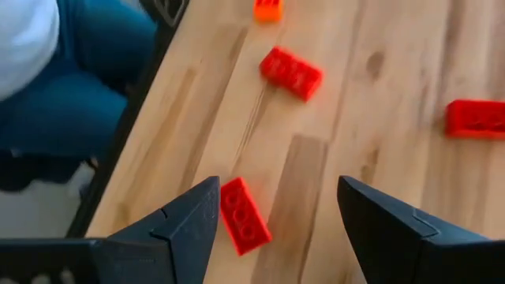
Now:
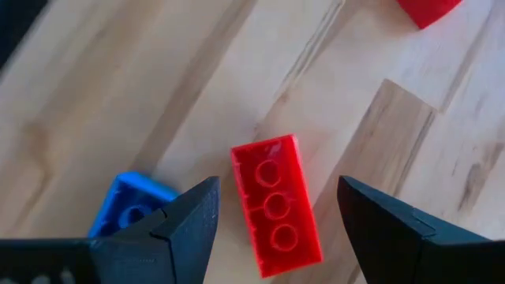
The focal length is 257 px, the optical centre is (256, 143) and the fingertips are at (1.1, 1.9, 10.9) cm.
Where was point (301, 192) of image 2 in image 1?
[251, 206]
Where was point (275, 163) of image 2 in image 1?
[235, 193]
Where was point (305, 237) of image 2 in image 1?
[258, 230]
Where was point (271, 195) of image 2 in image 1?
[236, 210]
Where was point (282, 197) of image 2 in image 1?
[242, 211]
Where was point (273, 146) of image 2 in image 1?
[232, 185]
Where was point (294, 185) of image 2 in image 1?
[247, 203]
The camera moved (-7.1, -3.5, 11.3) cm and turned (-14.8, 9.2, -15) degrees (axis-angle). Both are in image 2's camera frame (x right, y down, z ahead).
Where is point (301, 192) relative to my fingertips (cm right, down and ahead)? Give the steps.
Same point in image 1: (251, 206)
Lens distortion: small
With the camera's turn undone = (251, 206) rotated by (14.8, -9.2, 15) degrees = (203, 131)
Shift in x = 203 − 301 = -98 px
Pixels from centre = 203 − 256 = -53 px
Depth = (focal length × move right − pixels from centre × move ahead) / shift = (257 × (-7.1) − (-53) × 11.3) / (-98) = (-1824.7 − (-598.9)) / (-98) = -1225.8 / (-98) = 12.5 cm
Right of the camera = (x − centre x) × depth / focal length = (301 − 256) × 12.5 / 257 = 2.2 cm
Down from the camera = (y − centre y) × depth / focal length = (192 − 143) × 12.5 / 257 = 2.4 cm
Offset = (right, down, depth) − fingertips = (2.2, 2.4, 12.5) − (1.1, 1.9, 10.9) = (1.1, 0.5, 1.6) cm
Would closing now pinch that exact spot? maybe
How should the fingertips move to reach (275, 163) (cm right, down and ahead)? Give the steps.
Same point in image 1: (235, 193)
Lens distortion: small
With the camera's turn undone = (235, 193) rotated by (14.8, -9.2, 15) degrees = (190, 114)
Shift in x = 190 − 275 = -85 px
Pixels from centre = 190 − 256 = -66 px
Depth = (focal length × move right − pixels from centre × move ahead) / shift = (257 × (-7.1) − (-66) × 11.3) / (-85) = (-1824.7 − (-745.8)) / (-85) = -1078.9 / (-85) = 12.7 cm
Right of the camera = (x − centre x) × depth / focal length = (275 − 256) × 12.7 / 257 = 0.9 cm
Down from the camera = (y − centre y) × depth / focal length = (163 − 143) × 12.7 / 257 = 1.0 cm
Offset = (right, down, depth) − fingertips = (0.9, 1.0, 12.7) − (1.1, 1.9, 10.9) = (-0.2, -0.9, 1.8) cm
Would closing now pinch that exact spot? no
